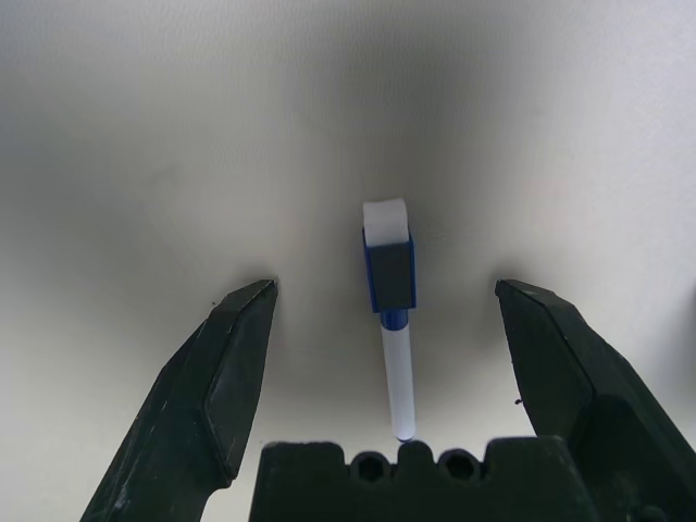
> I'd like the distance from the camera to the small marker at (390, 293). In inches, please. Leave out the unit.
4.7
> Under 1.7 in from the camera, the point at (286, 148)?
Nope
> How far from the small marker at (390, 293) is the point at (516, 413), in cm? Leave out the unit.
8.8
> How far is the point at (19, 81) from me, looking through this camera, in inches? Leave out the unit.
3.4
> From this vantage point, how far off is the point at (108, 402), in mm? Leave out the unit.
154
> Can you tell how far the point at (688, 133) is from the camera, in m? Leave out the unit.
0.096
